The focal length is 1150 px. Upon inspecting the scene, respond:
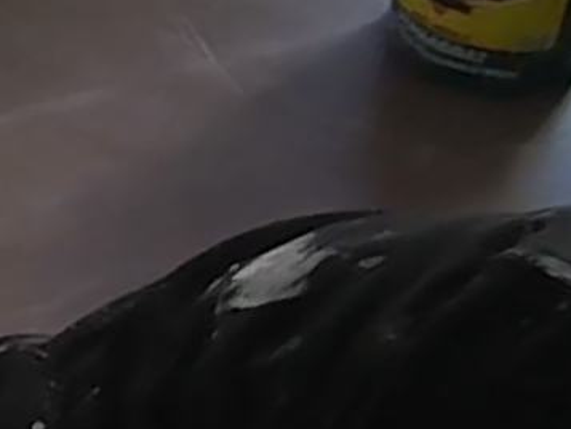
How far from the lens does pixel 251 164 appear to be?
1447mm

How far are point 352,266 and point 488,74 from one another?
139.2cm

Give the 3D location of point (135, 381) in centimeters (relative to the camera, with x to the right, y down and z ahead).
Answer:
(-3.5, 3.8, 26.6)

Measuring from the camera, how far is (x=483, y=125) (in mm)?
1594

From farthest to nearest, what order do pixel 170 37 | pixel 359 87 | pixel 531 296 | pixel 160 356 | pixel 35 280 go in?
pixel 170 37
pixel 359 87
pixel 35 280
pixel 160 356
pixel 531 296

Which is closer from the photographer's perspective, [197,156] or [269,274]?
[269,274]

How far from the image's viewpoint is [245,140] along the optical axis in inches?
57.03

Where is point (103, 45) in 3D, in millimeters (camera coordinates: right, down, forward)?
(-269, -249, 1682)

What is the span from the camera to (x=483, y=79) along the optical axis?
160.7cm

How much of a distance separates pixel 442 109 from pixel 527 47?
0.492ft

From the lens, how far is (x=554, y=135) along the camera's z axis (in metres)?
1.63

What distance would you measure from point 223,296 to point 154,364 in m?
0.02

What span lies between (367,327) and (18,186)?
47.21 inches

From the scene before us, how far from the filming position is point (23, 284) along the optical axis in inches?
53.39

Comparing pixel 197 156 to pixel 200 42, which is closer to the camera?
pixel 197 156

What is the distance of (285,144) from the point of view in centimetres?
147.7

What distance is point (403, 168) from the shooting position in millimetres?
1538

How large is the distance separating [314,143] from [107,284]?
0.33 metres

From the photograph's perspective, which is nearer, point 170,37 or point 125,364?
point 125,364

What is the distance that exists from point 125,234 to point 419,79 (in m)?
0.46

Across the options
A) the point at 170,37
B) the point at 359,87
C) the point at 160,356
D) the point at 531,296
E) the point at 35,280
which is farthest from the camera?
the point at 170,37

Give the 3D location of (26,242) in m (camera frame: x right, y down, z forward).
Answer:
(-0.311, 0.034, 1.370)

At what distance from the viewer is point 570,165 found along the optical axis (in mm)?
1658
